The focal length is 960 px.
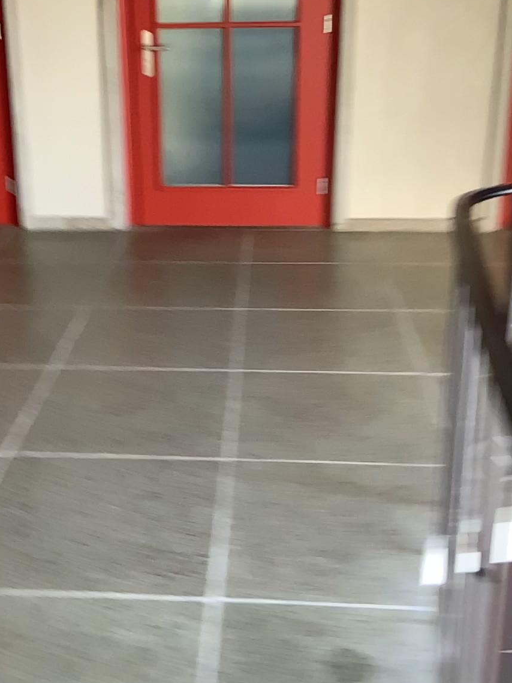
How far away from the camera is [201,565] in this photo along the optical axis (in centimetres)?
242

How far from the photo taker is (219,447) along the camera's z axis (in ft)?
9.83

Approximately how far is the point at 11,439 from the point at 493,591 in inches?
75.7

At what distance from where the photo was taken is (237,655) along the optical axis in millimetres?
2115

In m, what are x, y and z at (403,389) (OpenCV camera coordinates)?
(0.51, 0.17, 3.39)

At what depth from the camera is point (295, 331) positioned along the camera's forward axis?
3909 mm

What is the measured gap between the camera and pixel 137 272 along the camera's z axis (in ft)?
15.3

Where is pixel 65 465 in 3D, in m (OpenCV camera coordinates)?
(-0.57, 0.37, 2.87)

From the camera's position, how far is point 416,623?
7.29 feet

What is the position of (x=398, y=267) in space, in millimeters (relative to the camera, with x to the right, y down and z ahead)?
(691, -357, 4696)

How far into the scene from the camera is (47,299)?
4.27 m

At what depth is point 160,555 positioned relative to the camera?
8.05ft

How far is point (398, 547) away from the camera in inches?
98.7
